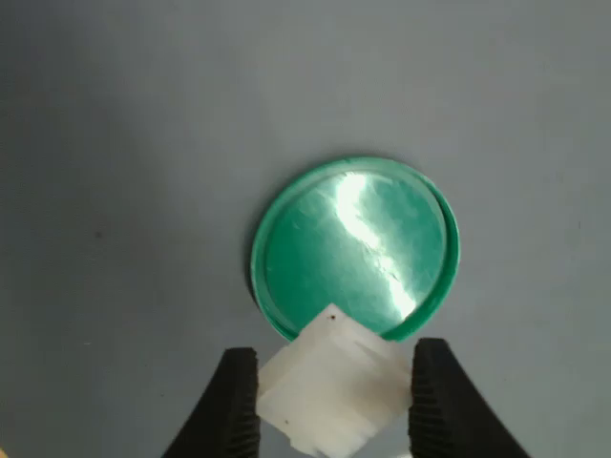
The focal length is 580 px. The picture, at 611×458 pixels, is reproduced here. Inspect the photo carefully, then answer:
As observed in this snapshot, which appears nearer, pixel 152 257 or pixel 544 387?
pixel 152 257

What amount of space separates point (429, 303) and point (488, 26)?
11.3cm

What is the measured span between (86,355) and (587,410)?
9.10 inches

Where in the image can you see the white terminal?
(329,391)

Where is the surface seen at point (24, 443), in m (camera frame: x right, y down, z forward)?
(-0.116, 0.089, 0.242)

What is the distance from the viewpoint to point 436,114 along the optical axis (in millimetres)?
227

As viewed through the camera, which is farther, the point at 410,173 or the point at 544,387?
the point at 544,387

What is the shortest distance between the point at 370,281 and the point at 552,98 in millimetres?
102

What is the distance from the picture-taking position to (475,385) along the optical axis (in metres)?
0.267

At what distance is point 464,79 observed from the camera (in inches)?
8.82

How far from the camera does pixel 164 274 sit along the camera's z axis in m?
0.229

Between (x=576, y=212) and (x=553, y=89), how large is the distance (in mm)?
54

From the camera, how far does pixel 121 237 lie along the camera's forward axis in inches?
8.75

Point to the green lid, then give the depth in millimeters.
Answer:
[354,248], 235 millimeters

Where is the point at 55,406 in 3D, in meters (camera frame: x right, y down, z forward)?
(-0.102, 0.073, 0.239)

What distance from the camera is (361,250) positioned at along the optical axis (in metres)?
0.235

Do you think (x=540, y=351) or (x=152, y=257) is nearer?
(x=152, y=257)

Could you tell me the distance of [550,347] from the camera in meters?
0.267

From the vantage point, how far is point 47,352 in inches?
9.11
